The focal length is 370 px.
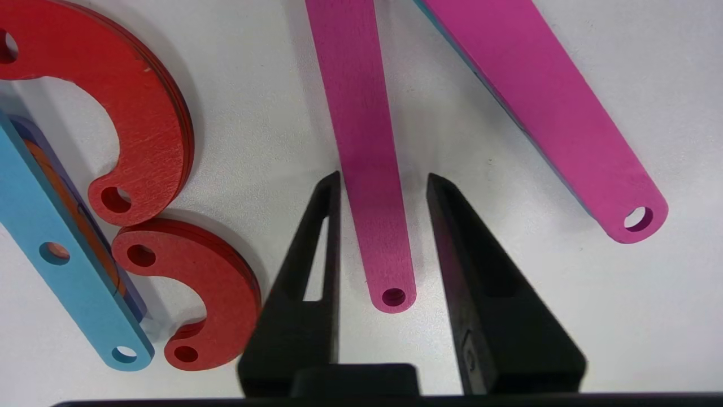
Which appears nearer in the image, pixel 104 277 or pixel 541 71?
pixel 541 71

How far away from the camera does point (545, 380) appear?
0.063 meters

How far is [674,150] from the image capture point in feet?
0.408

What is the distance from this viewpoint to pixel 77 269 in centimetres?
12.8

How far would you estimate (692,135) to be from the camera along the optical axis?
0.401 ft

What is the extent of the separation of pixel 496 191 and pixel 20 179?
0.156 m

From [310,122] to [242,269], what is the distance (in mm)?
62

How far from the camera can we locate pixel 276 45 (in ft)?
0.358

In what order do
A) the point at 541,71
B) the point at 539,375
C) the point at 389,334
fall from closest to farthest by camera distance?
the point at 539,375
the point at 541,71
the point at 389,334

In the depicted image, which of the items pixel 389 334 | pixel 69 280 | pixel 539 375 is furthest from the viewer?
pixel 389 334

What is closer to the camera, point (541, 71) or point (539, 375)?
point (539, 375)

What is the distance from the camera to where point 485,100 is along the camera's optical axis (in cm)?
11.6

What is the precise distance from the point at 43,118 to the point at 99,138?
0.057ft

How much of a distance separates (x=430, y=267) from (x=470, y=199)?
3.2 centimetres

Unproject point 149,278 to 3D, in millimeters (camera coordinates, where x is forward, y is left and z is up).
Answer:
(145, 83, -31)

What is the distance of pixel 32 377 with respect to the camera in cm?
16.8

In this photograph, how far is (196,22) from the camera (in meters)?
0.106

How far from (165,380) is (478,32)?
19.4 cm

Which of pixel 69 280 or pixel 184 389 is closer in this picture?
pixel 69 280

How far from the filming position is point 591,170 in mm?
117

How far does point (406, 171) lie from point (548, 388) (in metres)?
0.078

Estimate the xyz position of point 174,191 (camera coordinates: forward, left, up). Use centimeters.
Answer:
(12.1, 6.1, 0.3)

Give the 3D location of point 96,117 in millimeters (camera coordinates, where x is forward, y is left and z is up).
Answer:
(117, 85, 27)
